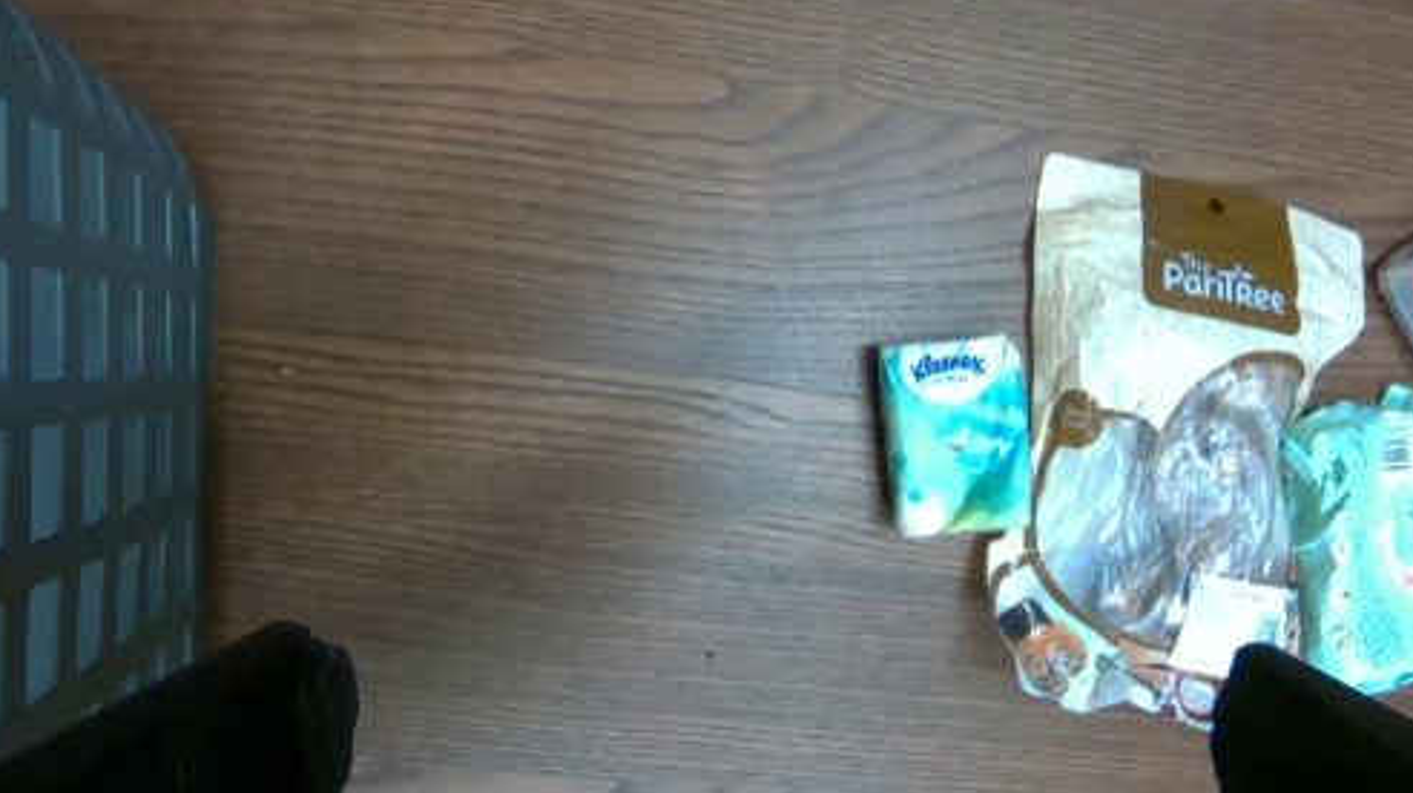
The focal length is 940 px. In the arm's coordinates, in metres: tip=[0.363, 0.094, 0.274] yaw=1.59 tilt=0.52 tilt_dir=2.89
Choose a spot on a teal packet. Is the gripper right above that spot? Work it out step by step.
Teal packet: pixel (1385, 636)
Where the gripper would land: (663, 465)
Gap right in the image ≈ 0.300 m
Gap up in the image ≈ -0.070 m
Image right, in the arm's axes = (cos(yaw), sin(yaw)) = (cos(1.59), sin(1.59)) = (-0.019, 1.000)
Image up, in the arm's axes = (-sin(yaw), cos(yaw)) = (-1.000, -0.019)
Move = gap right × image right + gap up × image up = 0.300 × (-0.019, 1.000) + (-0.070) × (-1.000, -0.019) = (0.064, 0.301) m
New position = tip + move = (0.363, 0.094) + (0.064, 0.301) = (0.427, 0.395) m
Length of the move = √(0.064² + 0.301²) = 0.308 m
Lined up (within 0.02 m)? 0.308 ≥ 0.02, so no
